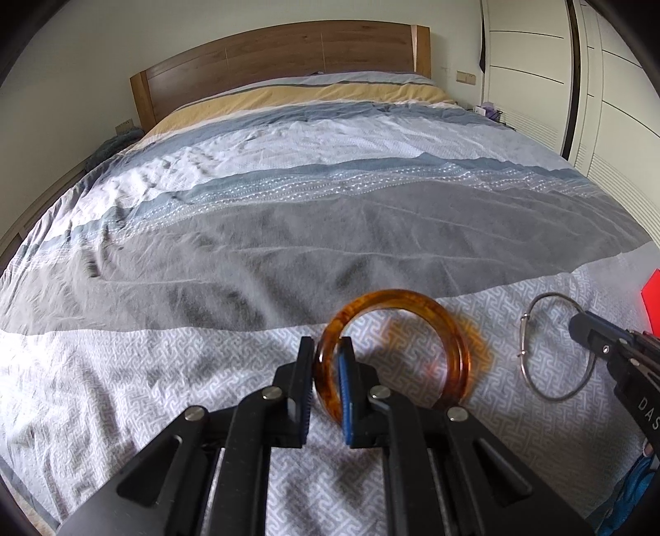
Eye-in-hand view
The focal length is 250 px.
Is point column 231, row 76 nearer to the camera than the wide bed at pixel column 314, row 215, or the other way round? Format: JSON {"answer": "wide bed at pixel column 314, row 215"}
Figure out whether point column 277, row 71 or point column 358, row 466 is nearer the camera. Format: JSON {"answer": "point column 358, row 466"}
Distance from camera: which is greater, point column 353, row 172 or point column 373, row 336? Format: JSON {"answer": "point column 353, row 172"}
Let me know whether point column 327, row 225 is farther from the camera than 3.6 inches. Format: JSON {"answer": true}
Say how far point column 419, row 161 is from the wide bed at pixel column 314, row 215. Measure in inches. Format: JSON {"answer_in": 7.8}
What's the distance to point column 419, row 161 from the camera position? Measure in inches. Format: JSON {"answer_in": 12.2}
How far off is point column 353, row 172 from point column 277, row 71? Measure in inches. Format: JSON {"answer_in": 52.0}
